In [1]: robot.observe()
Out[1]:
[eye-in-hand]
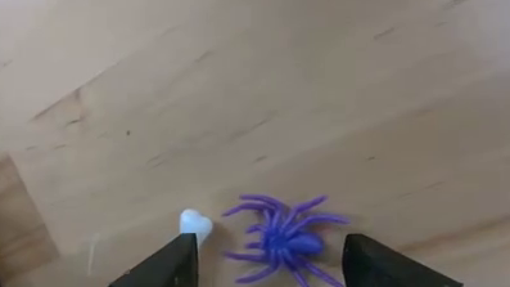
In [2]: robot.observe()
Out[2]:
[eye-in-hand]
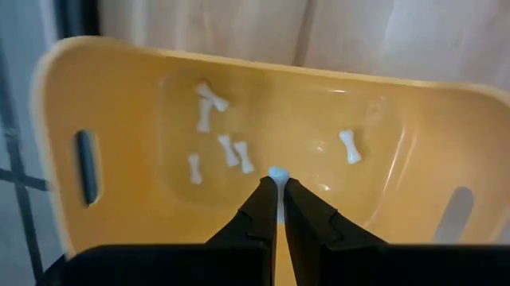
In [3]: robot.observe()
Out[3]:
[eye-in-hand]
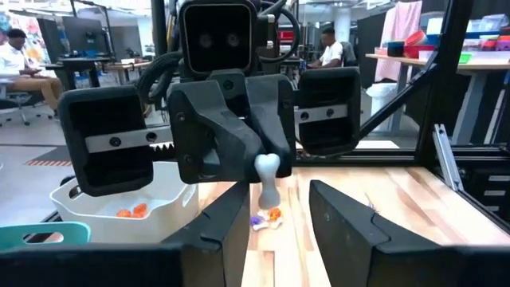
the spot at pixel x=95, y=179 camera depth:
5.9in
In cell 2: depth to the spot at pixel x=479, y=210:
4.5in
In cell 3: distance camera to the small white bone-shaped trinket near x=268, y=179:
3.8in
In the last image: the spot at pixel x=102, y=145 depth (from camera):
5.7in
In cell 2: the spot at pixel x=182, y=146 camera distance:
7.7in
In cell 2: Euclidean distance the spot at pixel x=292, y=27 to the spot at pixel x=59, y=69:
4.9in
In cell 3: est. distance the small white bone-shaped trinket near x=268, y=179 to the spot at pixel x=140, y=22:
206.9in
